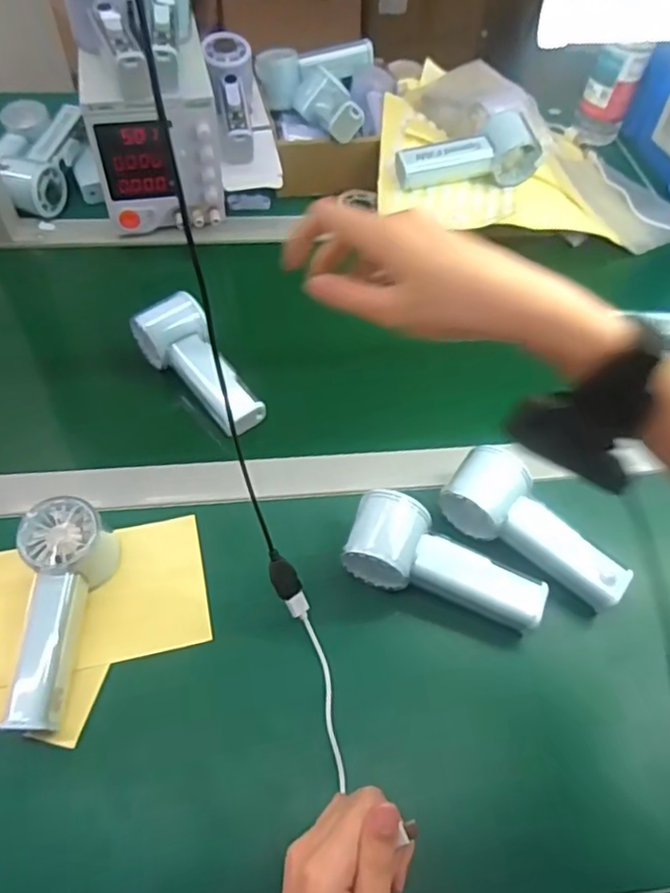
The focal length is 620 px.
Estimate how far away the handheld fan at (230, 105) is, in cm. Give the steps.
Endpoints: (223, 31), (248, 162)
Actual span ≈ 15.1 cm
Apparent span = √((248 − 223)² + (162 − 31)²) = 133 px
Distance = focal length × actual span ÷ apparent span = 620 × 15.1 ÷ 133 = 70.4 cm
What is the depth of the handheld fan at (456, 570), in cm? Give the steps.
Endpoints: (351, 527), (548, 593)
Actual span ≈ 15.8 cm
Apparent span = √((548 − 351)² + (593 − 527)²) = 208 px
Distance = focal length × actual span ÷ apparent span = 620 × 15.8 ÷ 208 = 47.1 cm
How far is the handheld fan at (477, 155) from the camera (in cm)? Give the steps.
Endpoints: (403, 190), (536, 137)
Actual span ≈ 15.9 cm
Apparent span = √((536 − 403)² + (190 − 137)²) = 143 px
Distance = focal length × actual span ÷ apparent span = 620 × 15.9 ÷ 143 = 68.9 cm
